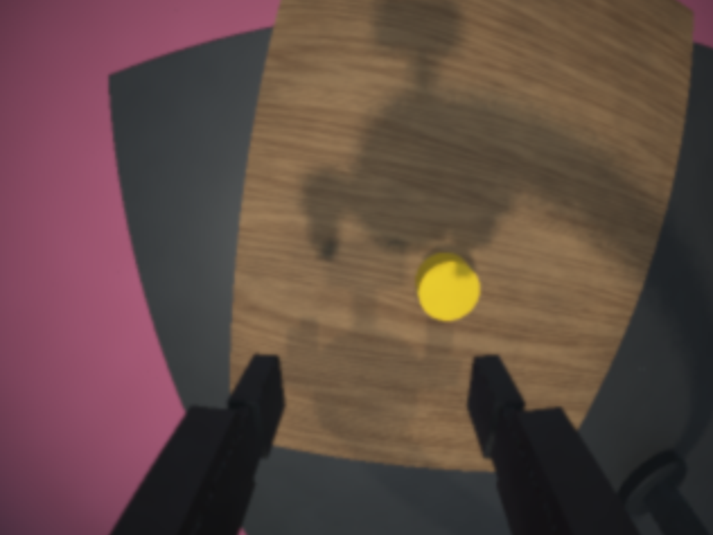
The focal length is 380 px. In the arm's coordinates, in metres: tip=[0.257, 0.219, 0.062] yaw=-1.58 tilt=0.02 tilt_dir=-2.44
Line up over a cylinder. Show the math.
Cylinder: at (447, 285)
Spot straight below the gripper: (374, 282)
Gap right in the picture ≈ 0.042 m
Gap up in the picture ≈ 0.005 m
Picture right, in the arm's axes = (cos(yaw), sin(yaw)) = (cos(-1.58), sin(-1.58)) = (-0.009, -1.000)
Picture up, in the arm's axes = (-sin(yaw), cos(yaw)) = (1.000, -0.009)
Move = gap right × picture right + gap up × picture up = 0.042 × (-0.009, -1.000) + 0.005 × (1.000, -0.009) = (0.005, -0.042) m
New position = tip + move = (0.257, 0.219) + (0.005, -0.042) = (0.262, 0.177) m
Distance to move = √(0.005² + (-0.042)²) = 0.042 m
Lined up before the move (within 0.02 m)? 0.042 ≥ 0.02, so no
